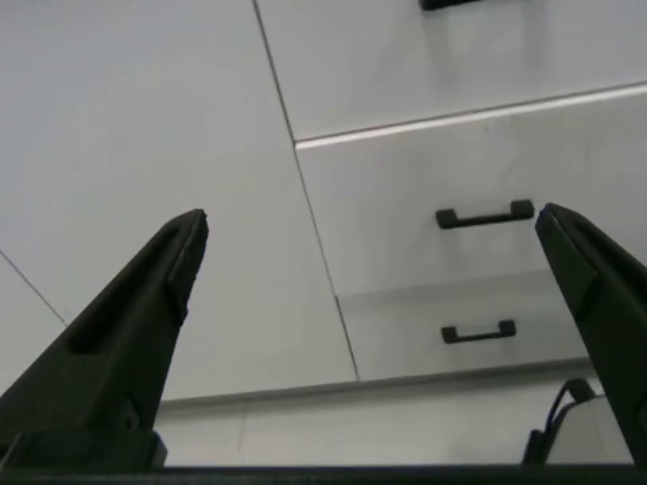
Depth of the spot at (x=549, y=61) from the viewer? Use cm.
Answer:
39 centimetres
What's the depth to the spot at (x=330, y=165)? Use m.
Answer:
0.45 metres
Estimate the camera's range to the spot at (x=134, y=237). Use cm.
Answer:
51 centimetres
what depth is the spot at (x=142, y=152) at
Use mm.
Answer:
447 millimetres
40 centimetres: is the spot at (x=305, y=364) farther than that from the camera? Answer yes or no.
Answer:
Yes
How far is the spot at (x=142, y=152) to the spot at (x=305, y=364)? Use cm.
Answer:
37 centimetres
